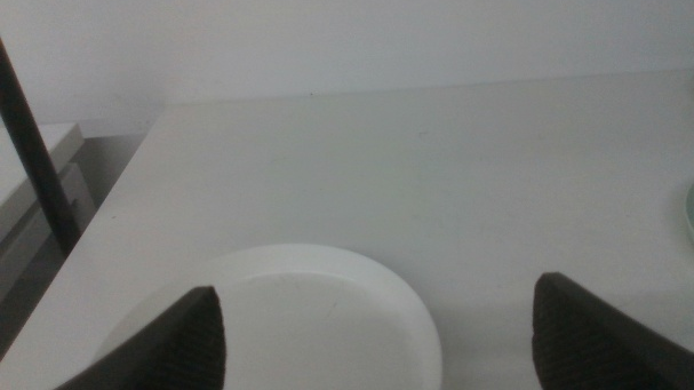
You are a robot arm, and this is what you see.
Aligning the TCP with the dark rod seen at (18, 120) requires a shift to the left.
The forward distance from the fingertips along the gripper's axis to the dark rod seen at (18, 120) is 263 mm.
